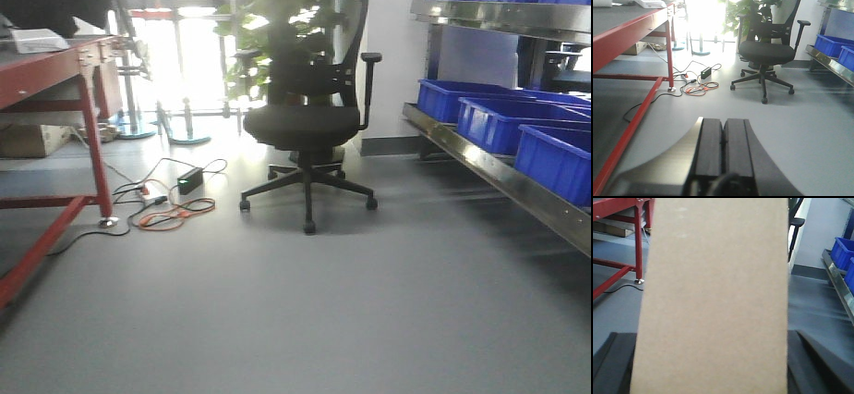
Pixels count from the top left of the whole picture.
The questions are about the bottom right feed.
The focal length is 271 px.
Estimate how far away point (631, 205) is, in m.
1.887
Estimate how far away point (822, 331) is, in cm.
189.2
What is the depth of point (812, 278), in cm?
262.3
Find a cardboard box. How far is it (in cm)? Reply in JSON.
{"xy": [714, 289], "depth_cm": 8.1}
